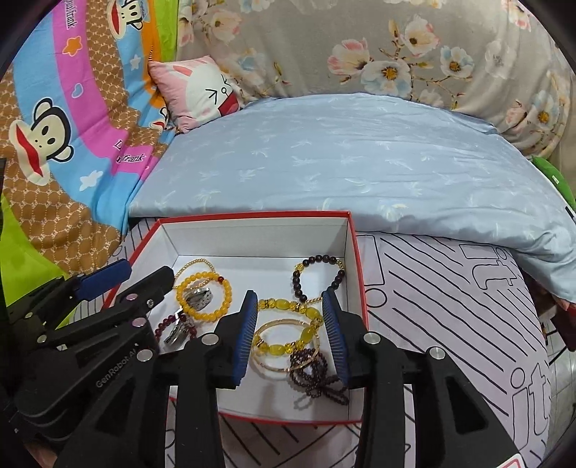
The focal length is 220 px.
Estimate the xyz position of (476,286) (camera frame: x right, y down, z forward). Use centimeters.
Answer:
(22.1, 5.3, 19.1)

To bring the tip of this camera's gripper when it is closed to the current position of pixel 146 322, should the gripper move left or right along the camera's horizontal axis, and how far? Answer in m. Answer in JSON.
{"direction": "left", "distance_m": 0.064}

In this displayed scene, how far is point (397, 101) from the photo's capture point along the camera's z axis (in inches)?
27.68

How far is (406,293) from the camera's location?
0.675 feet

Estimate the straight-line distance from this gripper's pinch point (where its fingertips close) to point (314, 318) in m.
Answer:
0.08

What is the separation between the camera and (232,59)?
2.381 ft

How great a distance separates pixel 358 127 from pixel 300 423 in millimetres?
611

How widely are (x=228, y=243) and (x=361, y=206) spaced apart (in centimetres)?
16.8

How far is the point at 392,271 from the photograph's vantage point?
227 millimetres

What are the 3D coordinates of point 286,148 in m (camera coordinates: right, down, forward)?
(-0.006, -0.191, 0.427)

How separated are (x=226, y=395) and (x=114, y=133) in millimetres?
652

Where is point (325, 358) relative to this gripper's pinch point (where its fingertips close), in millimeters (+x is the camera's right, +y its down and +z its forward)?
(29, 61, 39)

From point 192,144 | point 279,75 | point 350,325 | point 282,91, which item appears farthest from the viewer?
point 282,91

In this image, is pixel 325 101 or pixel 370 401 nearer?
pixel 370 401

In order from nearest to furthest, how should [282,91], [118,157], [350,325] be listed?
[350,325] → [118,157] → [282,91]

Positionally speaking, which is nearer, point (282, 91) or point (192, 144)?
point (192, 144)

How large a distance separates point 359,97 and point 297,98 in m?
0.26

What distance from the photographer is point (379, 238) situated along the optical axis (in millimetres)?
267

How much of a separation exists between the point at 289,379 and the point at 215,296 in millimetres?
121

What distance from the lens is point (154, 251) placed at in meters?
0.23

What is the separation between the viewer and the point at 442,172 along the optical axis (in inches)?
12.78

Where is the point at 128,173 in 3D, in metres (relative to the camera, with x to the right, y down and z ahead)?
(-0.360, -0.153, 0.387)

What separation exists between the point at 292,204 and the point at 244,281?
0.11 meters

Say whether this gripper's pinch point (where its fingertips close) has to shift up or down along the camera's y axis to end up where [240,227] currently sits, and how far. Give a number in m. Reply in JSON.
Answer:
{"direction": "up", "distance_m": 0.053}

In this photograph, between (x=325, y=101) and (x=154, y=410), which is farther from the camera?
(x=325, y=101)

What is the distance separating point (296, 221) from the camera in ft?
0.74

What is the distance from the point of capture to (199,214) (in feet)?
1.01
